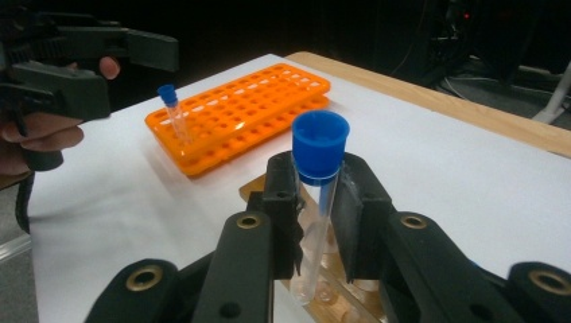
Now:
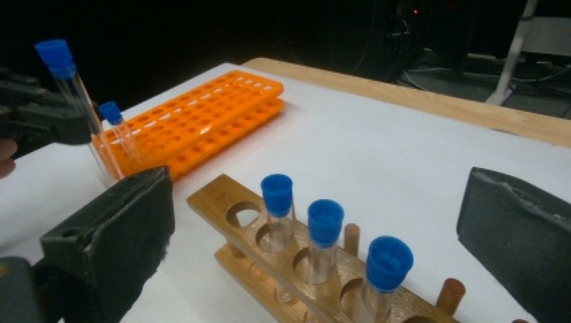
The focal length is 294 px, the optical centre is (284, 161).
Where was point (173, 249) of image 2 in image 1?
[212, 233]
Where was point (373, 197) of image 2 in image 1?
[416, 207]
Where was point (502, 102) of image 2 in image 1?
[552, 121]
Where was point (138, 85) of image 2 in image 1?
[179, 67]
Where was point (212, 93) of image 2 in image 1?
[258, 84]
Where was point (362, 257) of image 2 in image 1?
hidden
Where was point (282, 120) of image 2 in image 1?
hidden
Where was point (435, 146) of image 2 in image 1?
[485, 162]
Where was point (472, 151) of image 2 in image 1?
[527, 173]
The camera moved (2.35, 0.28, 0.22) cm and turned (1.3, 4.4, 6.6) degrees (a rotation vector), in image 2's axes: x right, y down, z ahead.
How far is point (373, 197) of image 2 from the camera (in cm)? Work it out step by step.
In image 1: (416, 207)
Lens distortion: small
Corrected for the turn = (416, 207) rotated by (-1.3, -4.4, -6.6) degrees = (395, 199)
Disparity in x = 395 - 373 = 22 px
Pixels from centre = 395 - 284 = 111 px
Depth = (focal length × move right - pixels from centre × move ahead) / disparity = (294 × 2.35 - 111 × 0.22) / 22 = (690.9 - 24.42) / 22 = 666.48 / 22 = 30.3 cm
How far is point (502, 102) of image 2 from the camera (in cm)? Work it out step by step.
In image 1: (552, 121)
Lens distortion: small
Corrected for the turn = (552, 121) rotated by (-1.3, -4.4, -6.6) degrees = (507, 103)
Disparity in x = 507 - 502 = 5 px, too small to triangulate
Depth ≈ 147.2 cm
